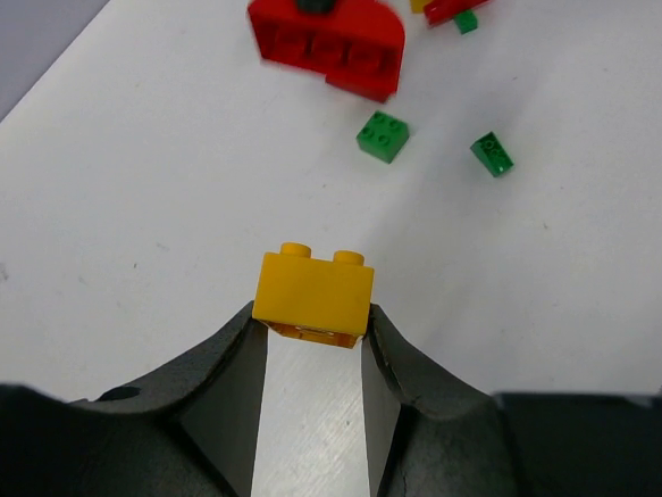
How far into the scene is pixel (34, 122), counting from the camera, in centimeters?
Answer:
Approximately 51.9 centimeters.
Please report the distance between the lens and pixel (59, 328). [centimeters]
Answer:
Approximately 40.7 centimeters.
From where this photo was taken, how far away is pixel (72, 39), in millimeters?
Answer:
Approximately 557 millimeters.
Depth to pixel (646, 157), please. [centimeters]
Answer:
Approximately 32.4 centimeters.
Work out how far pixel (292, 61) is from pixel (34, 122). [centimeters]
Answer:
Approximately 47.5 centimeters.
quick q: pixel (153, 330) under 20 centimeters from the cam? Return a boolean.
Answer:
False
